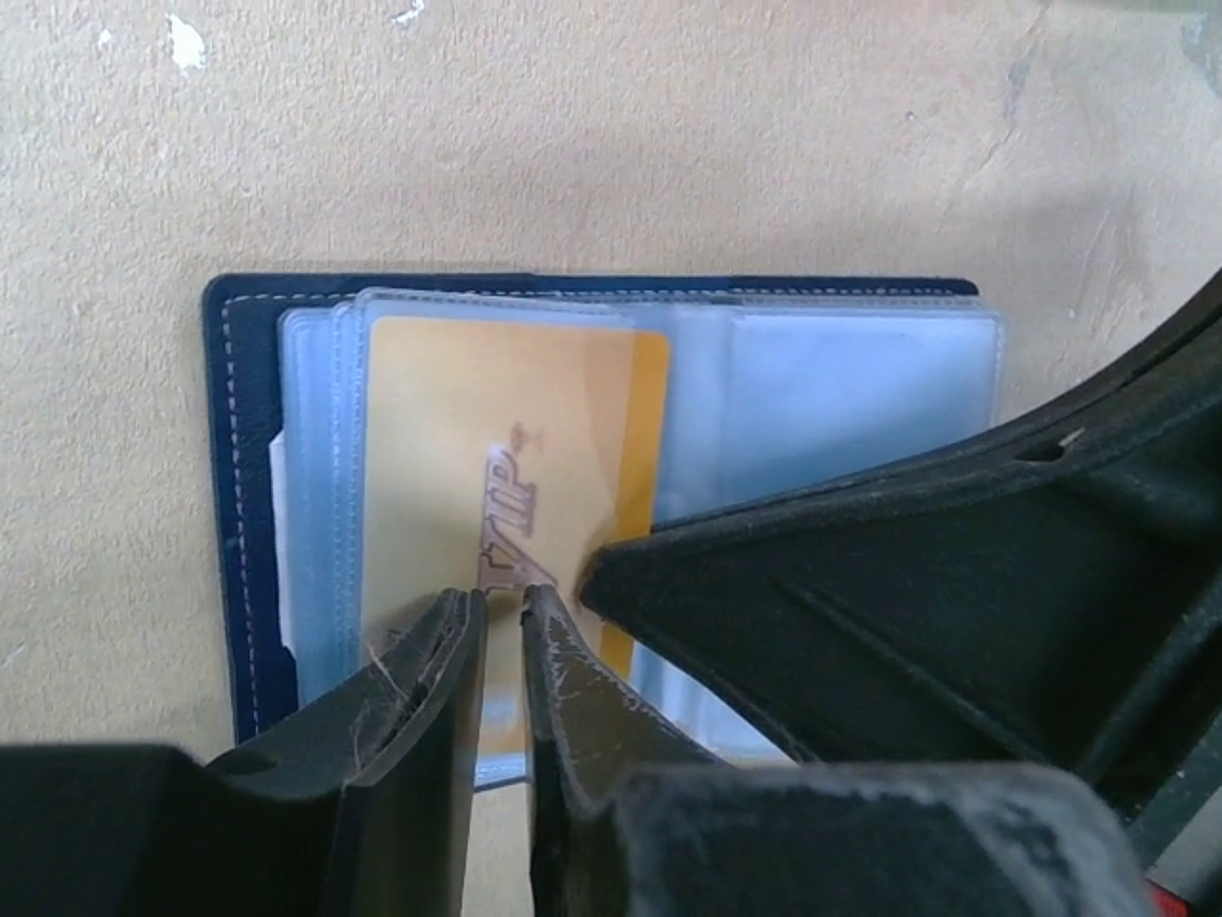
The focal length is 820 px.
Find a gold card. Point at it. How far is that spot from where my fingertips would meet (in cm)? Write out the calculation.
Where the fingertips would meet: pixel (498, 605), depth: about 14.8 cm
Gold card: pixel (514, 409), depth: about 14.7 cm
Forward = object depth - fingertip depth = 14.7 - 14.8 = -0.1 cm
Right of the fingertips: about 0.3 cm
Down from the fingertips: about -3.5 cm
Distance = sqrt(forward^2 + right^2 + down^2) = sqrt((-0.1)^2 + 0.3^2 + (-3.5)^2) = 3.5 cm
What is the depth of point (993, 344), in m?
0.163
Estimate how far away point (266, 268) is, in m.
0.135
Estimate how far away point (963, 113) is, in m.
0.193
